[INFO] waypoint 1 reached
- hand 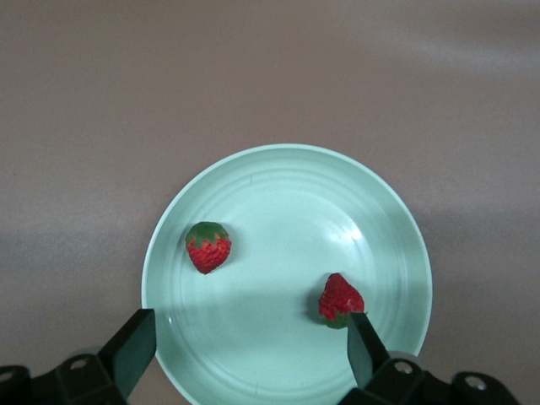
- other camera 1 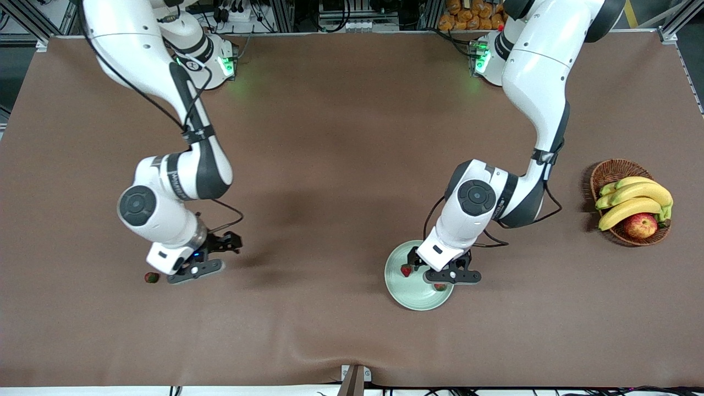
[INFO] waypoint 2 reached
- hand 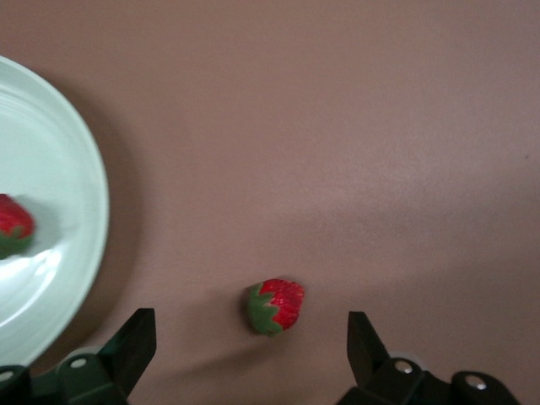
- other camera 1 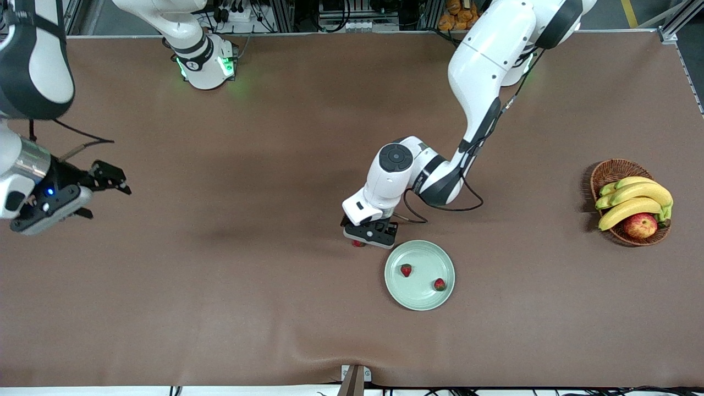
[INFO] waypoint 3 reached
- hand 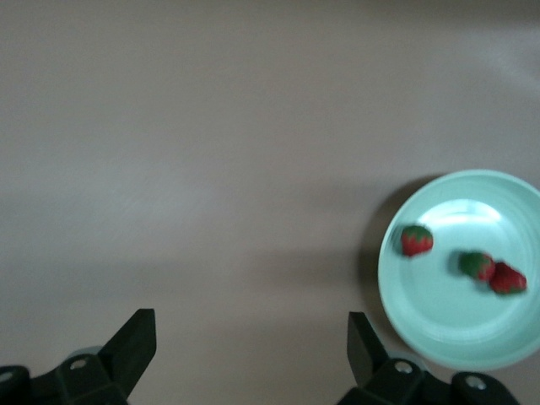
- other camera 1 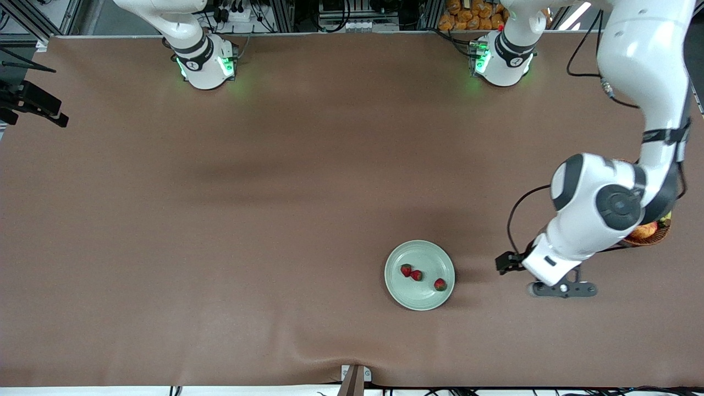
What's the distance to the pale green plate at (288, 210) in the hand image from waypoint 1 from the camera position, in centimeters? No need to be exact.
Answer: 25 cm.
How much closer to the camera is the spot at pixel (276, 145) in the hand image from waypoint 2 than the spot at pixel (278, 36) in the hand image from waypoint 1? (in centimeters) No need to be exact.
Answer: 4 cm.
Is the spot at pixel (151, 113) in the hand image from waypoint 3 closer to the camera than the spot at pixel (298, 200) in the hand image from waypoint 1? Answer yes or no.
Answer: No.
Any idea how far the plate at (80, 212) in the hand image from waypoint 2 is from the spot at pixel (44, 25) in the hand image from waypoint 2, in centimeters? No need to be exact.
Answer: 13 cm.
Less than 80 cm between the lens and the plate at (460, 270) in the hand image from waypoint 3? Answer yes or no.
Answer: Yes.
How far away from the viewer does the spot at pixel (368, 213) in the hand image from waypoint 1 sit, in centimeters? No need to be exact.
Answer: 24 cm.
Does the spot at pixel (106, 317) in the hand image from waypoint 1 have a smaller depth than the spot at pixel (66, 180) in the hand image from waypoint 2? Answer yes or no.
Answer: No.
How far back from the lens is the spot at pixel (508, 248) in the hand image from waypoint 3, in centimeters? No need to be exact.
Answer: 35 cm.
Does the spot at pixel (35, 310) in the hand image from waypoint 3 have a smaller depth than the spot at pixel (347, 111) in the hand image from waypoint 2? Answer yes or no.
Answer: No.
